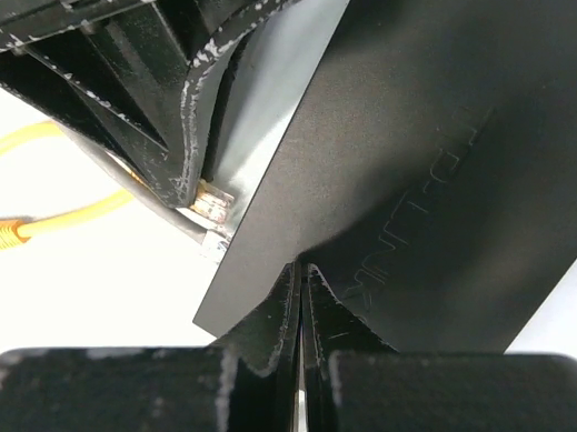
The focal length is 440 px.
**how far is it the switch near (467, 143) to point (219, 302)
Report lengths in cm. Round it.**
It's about 10 cm.

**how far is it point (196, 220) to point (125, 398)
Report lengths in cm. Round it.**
It's about 14 cm.

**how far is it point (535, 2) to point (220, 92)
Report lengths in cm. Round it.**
It's about 9 cm.

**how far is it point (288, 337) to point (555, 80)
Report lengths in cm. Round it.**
It's about 10 cm.

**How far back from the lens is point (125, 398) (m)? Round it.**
Point (125, 398) sits about 0.03 m away.

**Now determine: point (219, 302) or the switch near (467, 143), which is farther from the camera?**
It would be point (219, 302).

